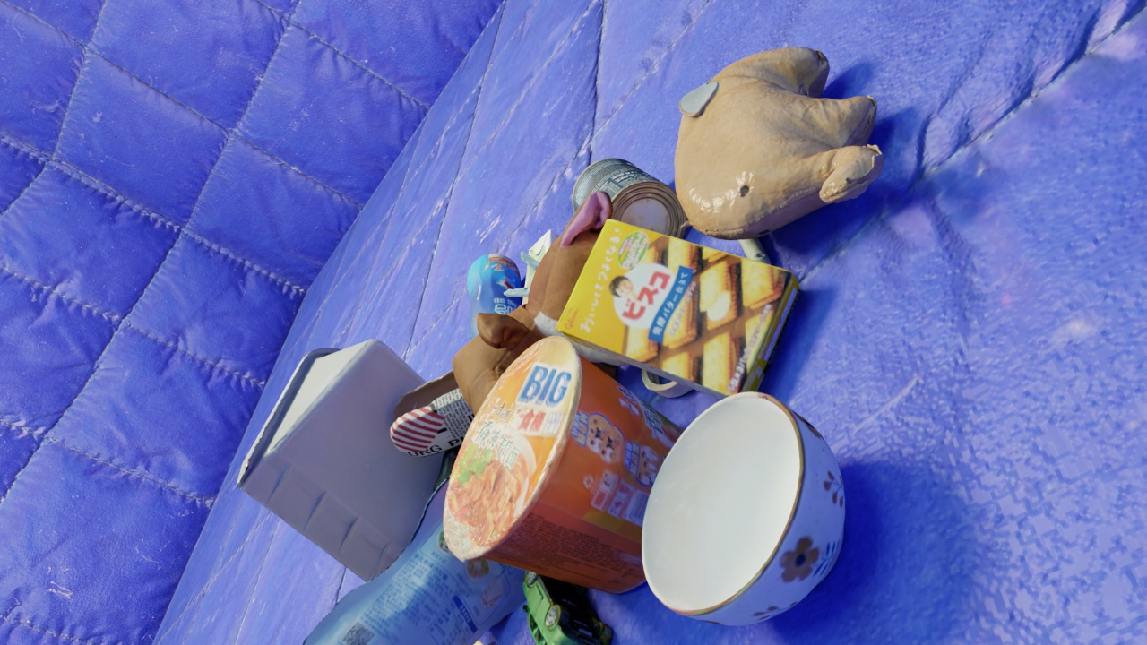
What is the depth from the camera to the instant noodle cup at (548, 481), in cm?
53.5
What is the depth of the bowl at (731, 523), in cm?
40.7
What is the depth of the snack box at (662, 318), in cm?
53.8
